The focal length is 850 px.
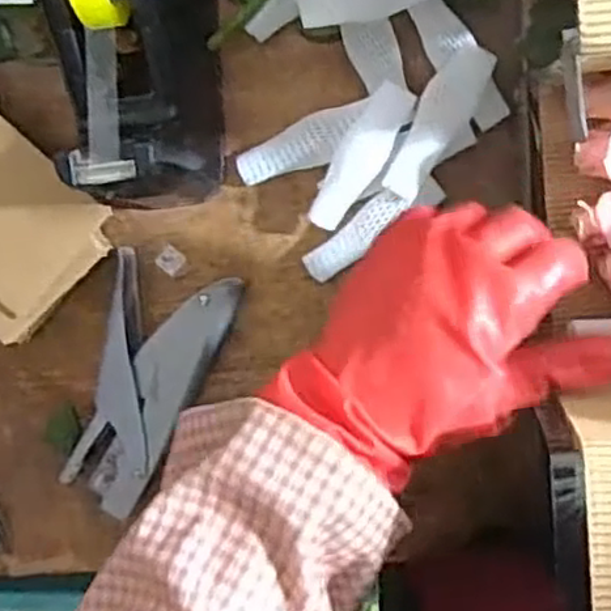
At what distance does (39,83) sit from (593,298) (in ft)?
1.119

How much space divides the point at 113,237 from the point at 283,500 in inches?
9.49

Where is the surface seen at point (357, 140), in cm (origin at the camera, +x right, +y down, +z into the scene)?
(2.8, -8.8, 45.0)

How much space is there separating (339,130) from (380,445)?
185 millimetres

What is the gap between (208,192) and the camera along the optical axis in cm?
49.7

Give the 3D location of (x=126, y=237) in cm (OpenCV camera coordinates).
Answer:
(-10.6, -4.1, 51.7)

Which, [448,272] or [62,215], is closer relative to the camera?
[448,272]

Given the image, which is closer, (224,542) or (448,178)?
(224,542)

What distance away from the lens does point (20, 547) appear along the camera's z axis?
55.6 cm

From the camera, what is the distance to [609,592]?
0.296 metres

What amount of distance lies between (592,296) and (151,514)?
22.2 centimetres

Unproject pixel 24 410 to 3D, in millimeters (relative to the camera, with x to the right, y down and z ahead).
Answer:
(-172, 63, 550)

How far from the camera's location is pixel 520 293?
331mm

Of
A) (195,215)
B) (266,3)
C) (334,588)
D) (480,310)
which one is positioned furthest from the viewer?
(195,215)

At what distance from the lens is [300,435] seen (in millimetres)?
333

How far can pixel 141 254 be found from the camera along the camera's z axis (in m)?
0.523

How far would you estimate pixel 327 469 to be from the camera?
333mm

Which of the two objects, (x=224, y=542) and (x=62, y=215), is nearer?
(x=224, y=542)

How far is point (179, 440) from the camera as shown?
39.6 centimetres

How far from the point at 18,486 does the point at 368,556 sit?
0.934ft

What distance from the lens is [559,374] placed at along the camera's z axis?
357mm

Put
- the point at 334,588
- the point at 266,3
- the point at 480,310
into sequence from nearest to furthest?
the point at 480,310
the point at 334,588
the point at 266,3

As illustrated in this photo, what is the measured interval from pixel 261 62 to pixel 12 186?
0.505ft
